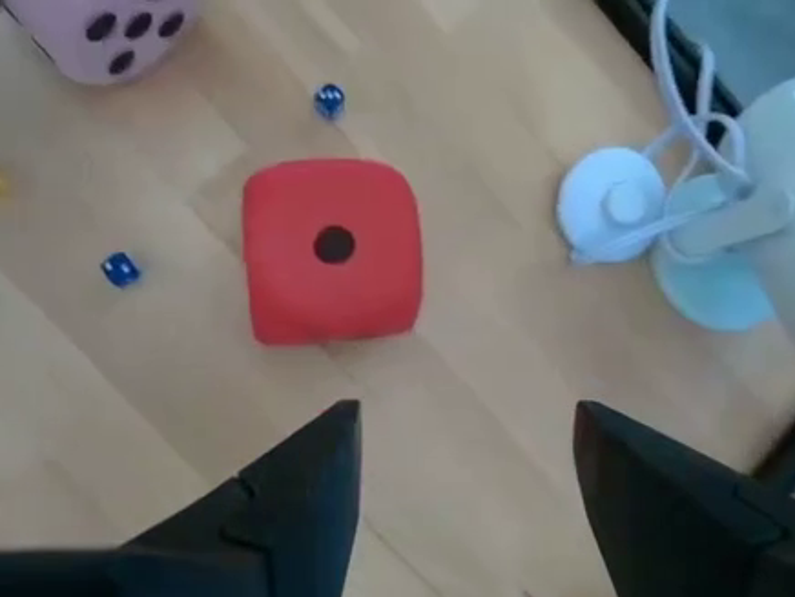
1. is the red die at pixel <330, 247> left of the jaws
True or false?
true
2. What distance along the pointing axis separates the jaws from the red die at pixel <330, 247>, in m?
0.159 m
